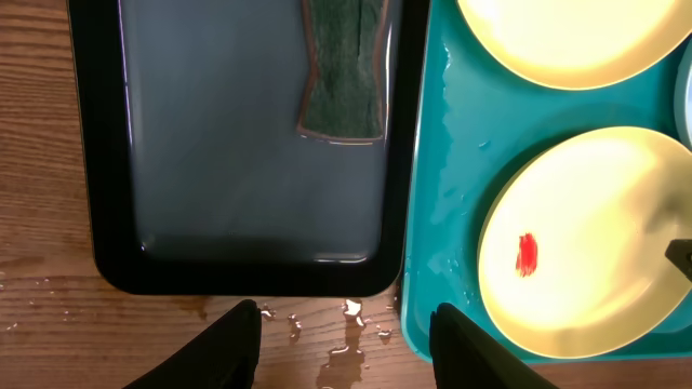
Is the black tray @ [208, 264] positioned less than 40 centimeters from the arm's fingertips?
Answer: Yes
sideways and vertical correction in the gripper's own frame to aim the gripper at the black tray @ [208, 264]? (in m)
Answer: 0.099 left, then 0.082 down
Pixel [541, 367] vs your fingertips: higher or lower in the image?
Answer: Lower
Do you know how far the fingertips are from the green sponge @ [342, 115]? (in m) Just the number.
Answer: 0.145
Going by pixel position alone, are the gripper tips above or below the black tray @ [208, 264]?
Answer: Below
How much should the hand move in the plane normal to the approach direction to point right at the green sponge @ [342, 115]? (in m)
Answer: 0.003 left, then 0.022 up
